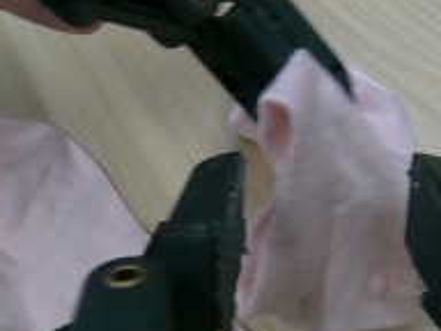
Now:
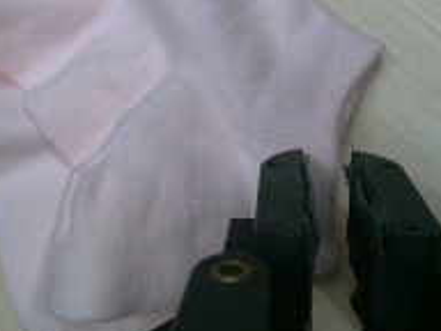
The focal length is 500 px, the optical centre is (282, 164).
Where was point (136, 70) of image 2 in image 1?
out of view
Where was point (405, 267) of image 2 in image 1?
on the gripper
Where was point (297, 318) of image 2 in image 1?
on the gripper
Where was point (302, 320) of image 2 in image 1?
on the gripper
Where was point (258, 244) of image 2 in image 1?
on the gripper
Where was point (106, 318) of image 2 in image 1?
out of view
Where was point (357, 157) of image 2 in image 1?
on the gripper
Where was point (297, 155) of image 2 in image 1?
on the gripper
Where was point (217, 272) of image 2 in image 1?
on the gripper
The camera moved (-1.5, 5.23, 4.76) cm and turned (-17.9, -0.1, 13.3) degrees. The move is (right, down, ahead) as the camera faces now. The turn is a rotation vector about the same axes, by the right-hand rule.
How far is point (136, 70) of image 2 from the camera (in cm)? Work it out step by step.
In image 1: out of view, so can't triangulate
Depth by eye ≈ 12.4 cm
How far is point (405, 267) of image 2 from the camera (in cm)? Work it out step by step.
In image 1: it moves with the camera, so can't triangulate
Depth by eye ≈ 7.3 cm
